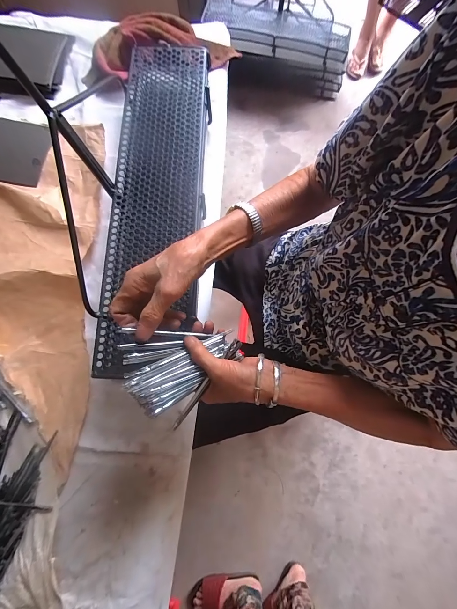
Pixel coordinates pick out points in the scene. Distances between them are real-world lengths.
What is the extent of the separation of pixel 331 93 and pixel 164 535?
1791 millimetres

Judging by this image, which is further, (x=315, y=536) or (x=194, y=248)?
(x=315, y=536)

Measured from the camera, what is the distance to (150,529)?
426mm

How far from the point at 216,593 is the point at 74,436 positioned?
89.7cm

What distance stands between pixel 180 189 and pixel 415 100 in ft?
1.145

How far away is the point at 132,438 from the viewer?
46.3cm

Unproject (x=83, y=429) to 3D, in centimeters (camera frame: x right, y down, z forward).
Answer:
(-24.7, 21.3, 46.1)

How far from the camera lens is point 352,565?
0.945 m

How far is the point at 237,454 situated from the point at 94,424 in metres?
0.695

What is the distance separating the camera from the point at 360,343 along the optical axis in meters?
0.288

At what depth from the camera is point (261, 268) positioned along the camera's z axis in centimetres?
57.0

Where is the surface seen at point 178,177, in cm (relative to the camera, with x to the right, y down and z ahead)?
(-8.6, -22.2, 46.6)

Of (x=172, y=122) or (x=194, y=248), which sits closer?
(x=194, y=248)

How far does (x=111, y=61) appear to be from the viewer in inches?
25.06

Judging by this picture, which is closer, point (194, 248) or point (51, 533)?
point (194, 248)

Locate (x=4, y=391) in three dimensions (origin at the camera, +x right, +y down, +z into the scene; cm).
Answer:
(-38.3, 14.9, 46.7)

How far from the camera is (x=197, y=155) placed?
478mm

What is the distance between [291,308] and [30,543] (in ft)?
1.788

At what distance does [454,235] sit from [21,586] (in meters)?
0.687

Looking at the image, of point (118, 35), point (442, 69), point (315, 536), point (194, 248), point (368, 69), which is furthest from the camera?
point (368, 69)

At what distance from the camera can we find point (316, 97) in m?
1.347

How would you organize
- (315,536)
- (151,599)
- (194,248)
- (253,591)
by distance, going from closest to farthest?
1. (194,248)
2. (151,599)
3. (253,591)
4. (315,536)

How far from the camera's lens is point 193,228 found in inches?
18.41
